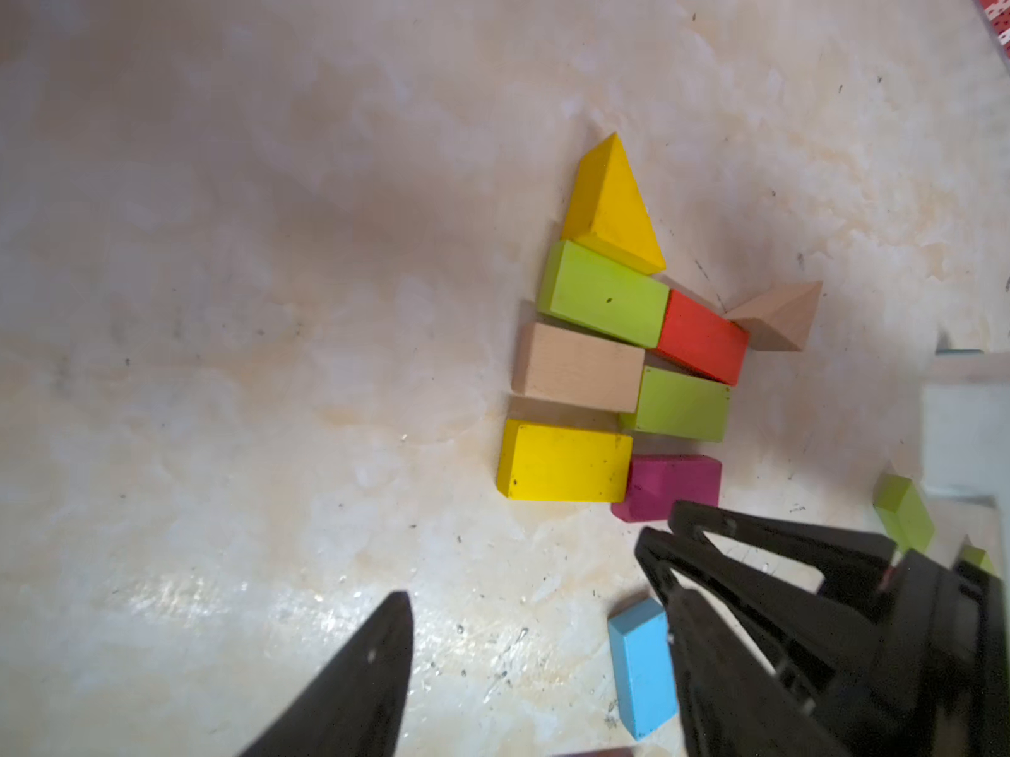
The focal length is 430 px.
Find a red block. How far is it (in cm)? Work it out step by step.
Location: (705, 342)
Edge pixels: (689, 369), (714, 313)
Size in pixels = √((714 − 689)² + (369 − 313)²) = 61 px
True size ≈ 3.1 cm
Distance = focal length × true size ÷ size in pixels = 430 × 3.1 ÷ 61 = 21.9 cm
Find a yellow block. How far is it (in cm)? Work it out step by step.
Location: (608, 224)
Edge pixels: (563, 230), (642, 200)
Size in pixels = √((642 − 563)² + (230 − 200)²) = 85 px
True size ≈ 3.5 cm
Distance = focal length × true size ÷ size in pixels = 430 × 3.5 ÷ 85 = 17.7 cm
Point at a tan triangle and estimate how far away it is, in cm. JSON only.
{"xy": [776, 316], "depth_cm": 22.0}
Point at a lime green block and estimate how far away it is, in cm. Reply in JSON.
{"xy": [595, 293], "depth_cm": 18.8}
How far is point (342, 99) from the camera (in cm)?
15.4
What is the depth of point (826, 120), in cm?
27.3
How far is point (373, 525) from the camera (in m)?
0.167
